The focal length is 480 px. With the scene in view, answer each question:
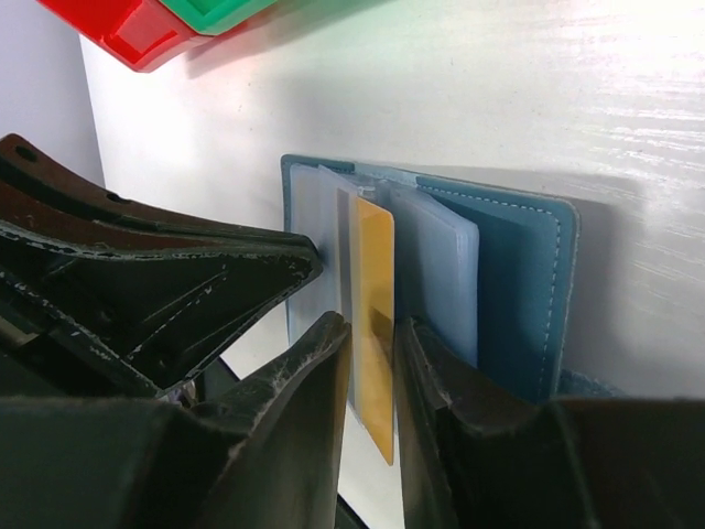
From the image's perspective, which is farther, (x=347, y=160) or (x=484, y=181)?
(x=347, y=160)

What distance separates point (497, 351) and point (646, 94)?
0.246 ft

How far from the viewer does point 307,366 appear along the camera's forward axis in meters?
0.094

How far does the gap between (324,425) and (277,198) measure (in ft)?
0.537

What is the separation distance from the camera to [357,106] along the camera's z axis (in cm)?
17.7

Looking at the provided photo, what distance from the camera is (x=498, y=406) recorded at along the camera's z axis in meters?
0.073

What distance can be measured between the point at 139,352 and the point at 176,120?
0.739ft

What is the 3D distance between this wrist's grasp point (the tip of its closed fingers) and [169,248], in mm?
77

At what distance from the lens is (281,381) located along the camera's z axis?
8.6cm

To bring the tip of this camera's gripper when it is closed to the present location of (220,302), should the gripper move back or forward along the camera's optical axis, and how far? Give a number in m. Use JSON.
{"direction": "forward", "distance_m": 0.038}

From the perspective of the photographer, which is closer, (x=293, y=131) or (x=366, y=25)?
(x=366, y=25)

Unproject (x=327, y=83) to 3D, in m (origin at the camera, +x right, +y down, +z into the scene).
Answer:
(-0.010, -0.072, 0.189)

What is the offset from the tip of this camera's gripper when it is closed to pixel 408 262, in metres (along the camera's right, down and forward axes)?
(0.012, -0.018, 0.000)

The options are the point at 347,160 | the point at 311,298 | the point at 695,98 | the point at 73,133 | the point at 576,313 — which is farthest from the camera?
the point at 73,133

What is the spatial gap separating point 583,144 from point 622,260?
2.9 centimetres

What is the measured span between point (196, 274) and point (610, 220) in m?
0.138

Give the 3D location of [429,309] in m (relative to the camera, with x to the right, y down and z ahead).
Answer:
(0.023, 0.013, 0.143)

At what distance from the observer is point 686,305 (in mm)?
98

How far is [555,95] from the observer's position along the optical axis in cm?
11.3

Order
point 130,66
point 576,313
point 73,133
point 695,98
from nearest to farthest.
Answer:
point 695,98 < point 576,313 < point 130,66 < point 73,133

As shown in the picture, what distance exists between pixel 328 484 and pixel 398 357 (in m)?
0.041

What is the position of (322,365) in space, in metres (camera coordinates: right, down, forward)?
(-0.006, 0.020, 0.097)

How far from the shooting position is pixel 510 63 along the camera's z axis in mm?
121

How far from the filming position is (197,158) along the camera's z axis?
1.084ft

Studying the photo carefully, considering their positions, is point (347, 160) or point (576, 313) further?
point (347, 160)

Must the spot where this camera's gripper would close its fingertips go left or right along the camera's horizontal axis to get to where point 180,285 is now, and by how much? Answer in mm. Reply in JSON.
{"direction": "left", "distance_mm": 69}

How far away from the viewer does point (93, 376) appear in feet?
0.568
